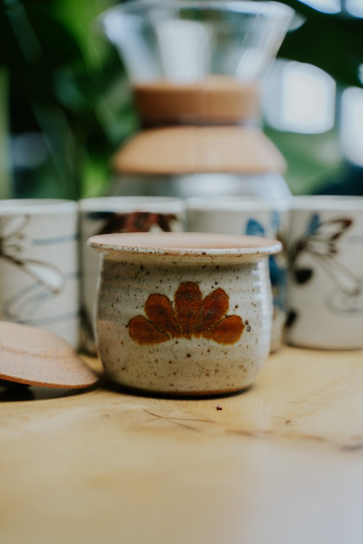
**Question:** What's the real length of the white ceramic mug @ (249,225), longest dimension?
**Answer:** Looks like 3.9 inches.

**Question:** What does the speckled ceramic jar @ (183,309) measure across?
**Answer:** Around 3.6 inches, I'd say.

**Question:** The speckled ceramic jar @ (183,309) or the white ceramic mug @ (249,225), farther from camera?
**Answer:** The white ceramic mug is deeper.

